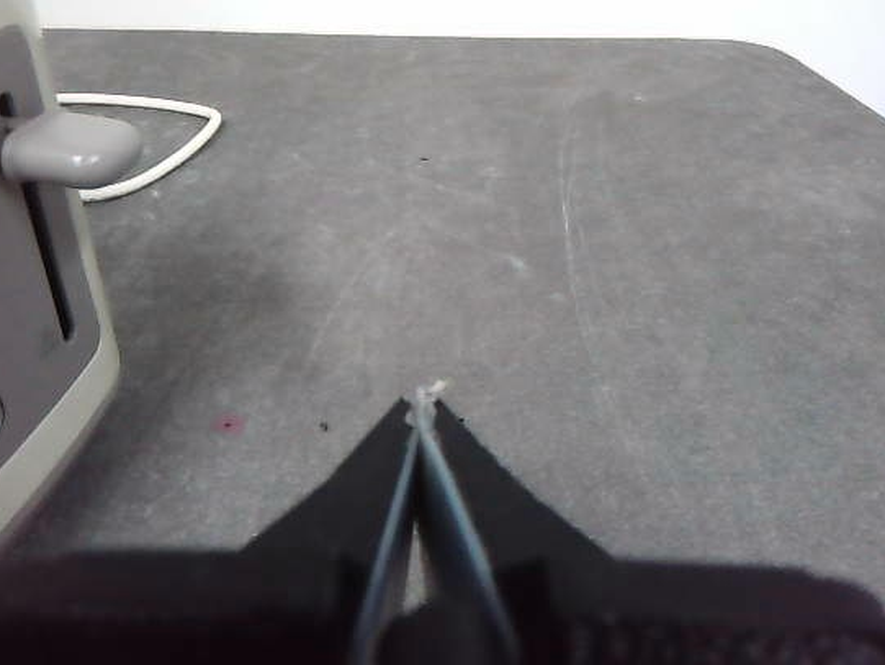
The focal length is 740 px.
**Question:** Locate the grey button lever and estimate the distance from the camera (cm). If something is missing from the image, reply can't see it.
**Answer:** (74, 148), 19.8 centimetres

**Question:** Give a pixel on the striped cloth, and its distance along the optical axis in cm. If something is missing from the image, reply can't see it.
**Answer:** can't see it

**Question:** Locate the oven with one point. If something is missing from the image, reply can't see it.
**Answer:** can't see it

